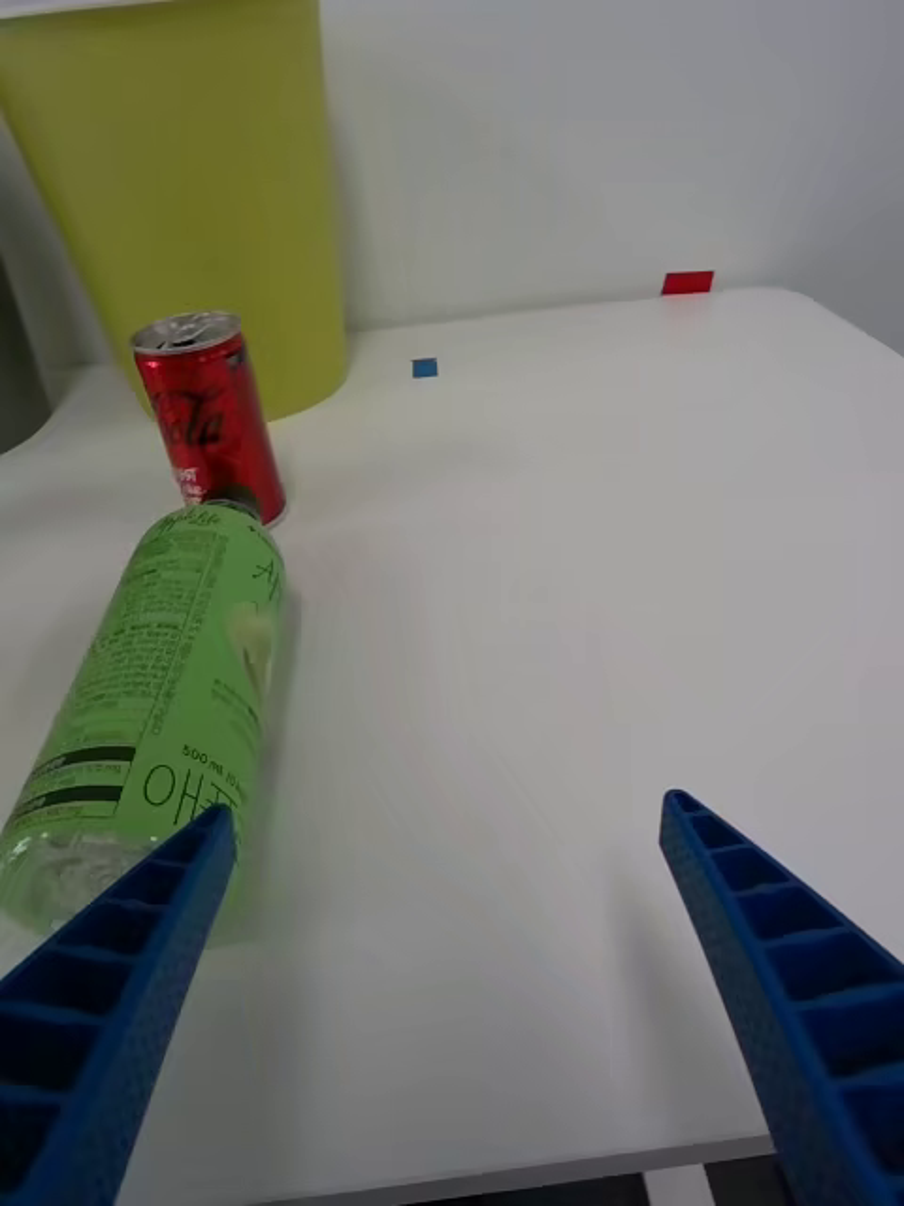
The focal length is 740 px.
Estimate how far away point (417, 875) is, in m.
0.233
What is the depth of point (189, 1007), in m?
0.206
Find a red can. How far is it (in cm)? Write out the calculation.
Position in the image: (209, 417)
Edges: (163, 435), (260, 410)
Apparent size = √((260 - 163)² + (435 - 410)²) = 100 px
Actual size ≈ 4.8 cm
Distance from the camera = focal length × actual size / apparent size = 740 × 4.8 / 100 = 35.5 cm
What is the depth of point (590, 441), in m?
0.448
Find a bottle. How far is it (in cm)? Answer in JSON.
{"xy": [159, 698], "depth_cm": 21.5}
